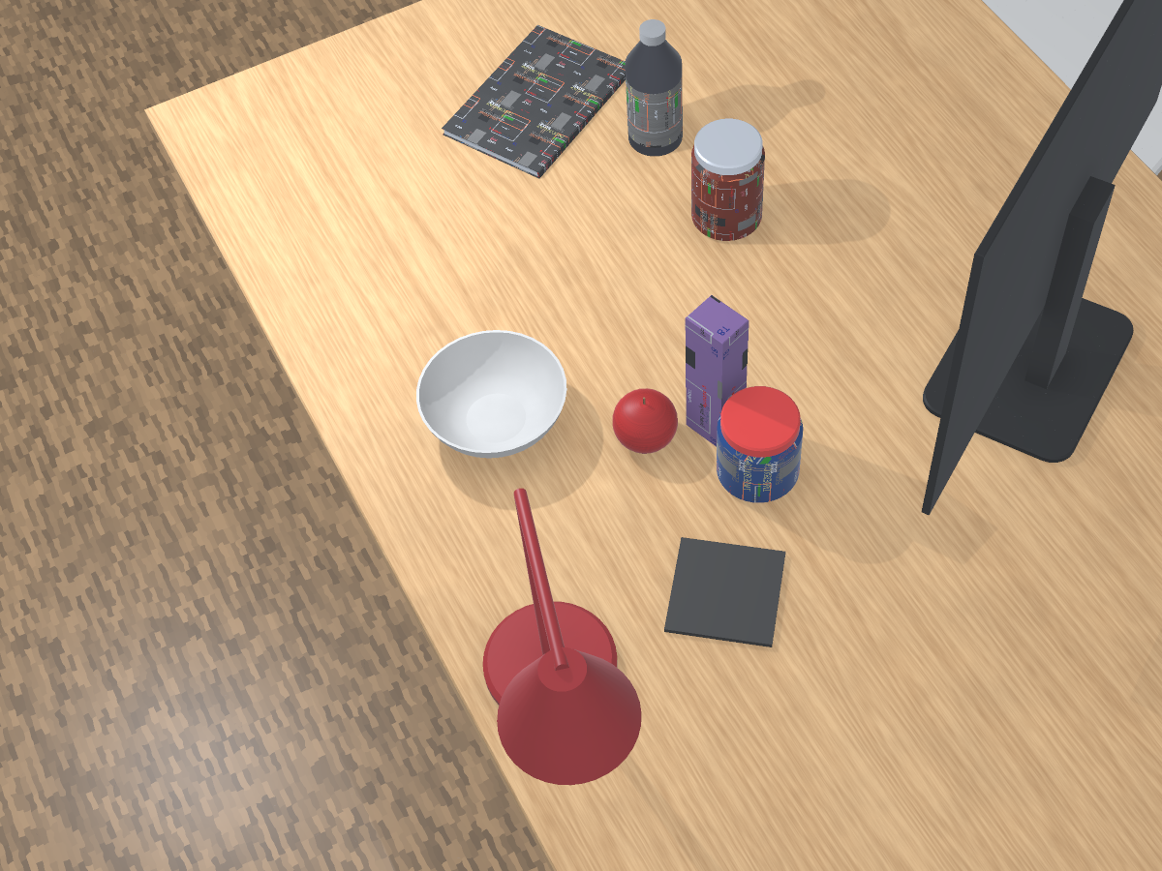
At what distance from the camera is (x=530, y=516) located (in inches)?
60.19

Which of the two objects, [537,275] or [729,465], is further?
[537,275]

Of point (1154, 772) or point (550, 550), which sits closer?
point (1154, 772)

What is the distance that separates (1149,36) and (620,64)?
0.721 metres

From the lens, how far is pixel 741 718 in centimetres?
167.4

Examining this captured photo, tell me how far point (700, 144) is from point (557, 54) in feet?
1.126

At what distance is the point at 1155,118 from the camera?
106.09 inches

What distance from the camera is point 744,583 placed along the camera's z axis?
5.746ft

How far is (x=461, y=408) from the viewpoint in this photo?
1.893m

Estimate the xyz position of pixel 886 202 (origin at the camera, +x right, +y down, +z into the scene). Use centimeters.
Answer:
(36.0, -27.4, 203.4)

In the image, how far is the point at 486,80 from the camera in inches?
85.35

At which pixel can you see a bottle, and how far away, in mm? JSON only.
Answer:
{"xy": [654, 92], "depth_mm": 2007}

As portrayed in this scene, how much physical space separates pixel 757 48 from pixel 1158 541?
0.822 meters

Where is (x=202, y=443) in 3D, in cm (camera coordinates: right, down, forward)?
(-65.9, 1.4, 301.0)

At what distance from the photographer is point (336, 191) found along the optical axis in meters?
2.092

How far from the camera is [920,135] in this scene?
209.1cm

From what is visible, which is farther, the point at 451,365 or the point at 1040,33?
the point at 1040,33

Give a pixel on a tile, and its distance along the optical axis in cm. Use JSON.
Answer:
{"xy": [725, 591], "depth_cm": 174.7}

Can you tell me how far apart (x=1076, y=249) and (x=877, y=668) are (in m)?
0.452
